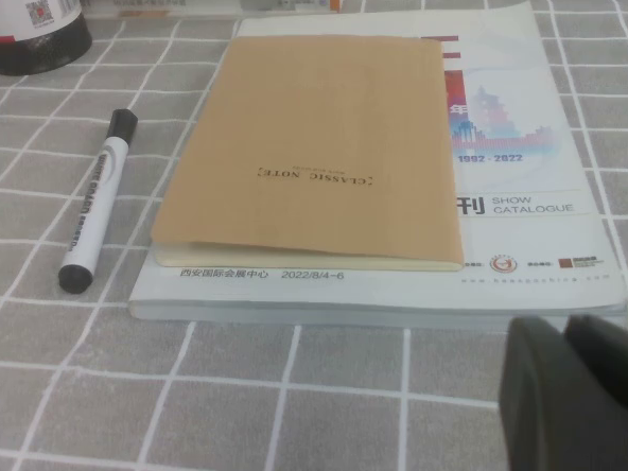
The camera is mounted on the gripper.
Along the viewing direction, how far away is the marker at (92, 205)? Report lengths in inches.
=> 13.4in
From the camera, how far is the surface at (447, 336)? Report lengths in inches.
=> 10.9in
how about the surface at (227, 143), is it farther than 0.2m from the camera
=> Yes
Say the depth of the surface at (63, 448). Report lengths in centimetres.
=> 24.9cm
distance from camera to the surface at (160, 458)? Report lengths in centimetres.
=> 24.3cm
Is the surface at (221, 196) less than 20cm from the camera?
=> No
